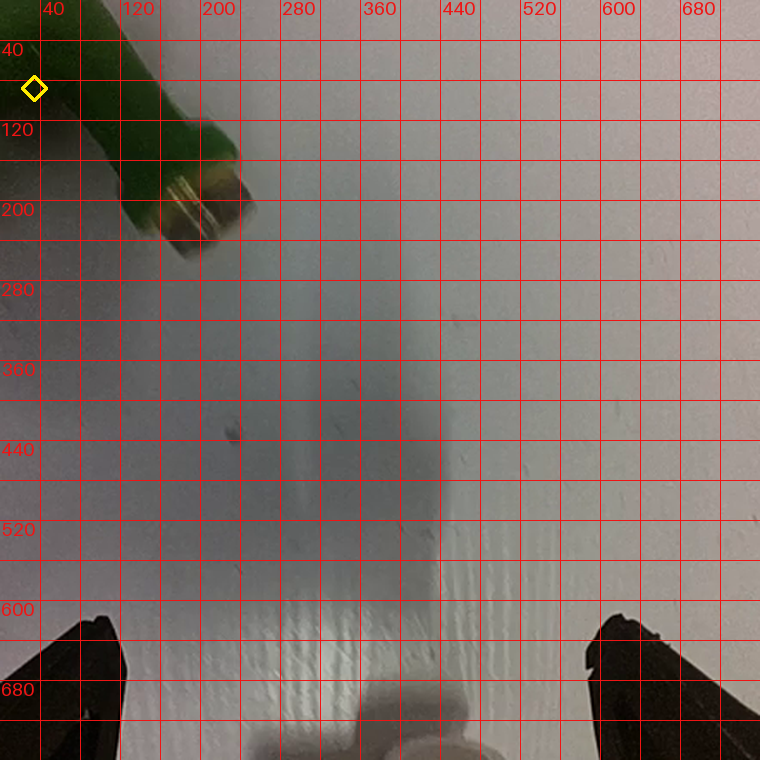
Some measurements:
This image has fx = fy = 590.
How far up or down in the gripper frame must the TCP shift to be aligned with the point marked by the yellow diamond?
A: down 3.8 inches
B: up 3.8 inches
B
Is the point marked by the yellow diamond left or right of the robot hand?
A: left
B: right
A
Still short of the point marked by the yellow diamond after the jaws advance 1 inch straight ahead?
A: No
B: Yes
B
